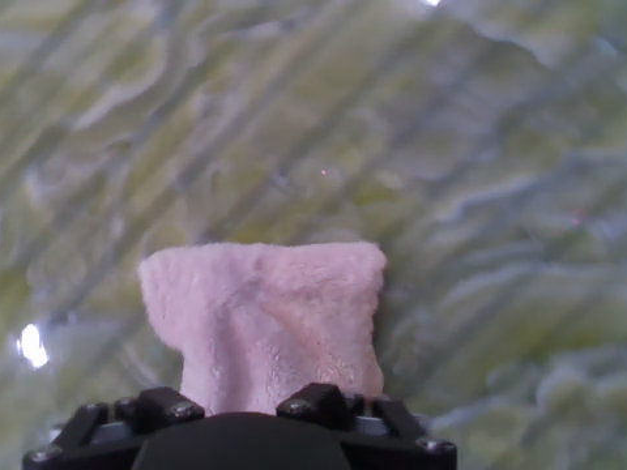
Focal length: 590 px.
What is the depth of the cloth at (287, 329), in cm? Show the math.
Physical size ≈ 13.0 cm
Edge pixels: (154, 329), (371, 329)
Apparent size = 371 - 154 = 217 px
Depth = focal length × physical size / apparent size = 590 × 13.0 / 217 = 35.3 cm
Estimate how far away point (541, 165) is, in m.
0.401
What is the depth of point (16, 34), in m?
0.399
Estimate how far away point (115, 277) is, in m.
0.410
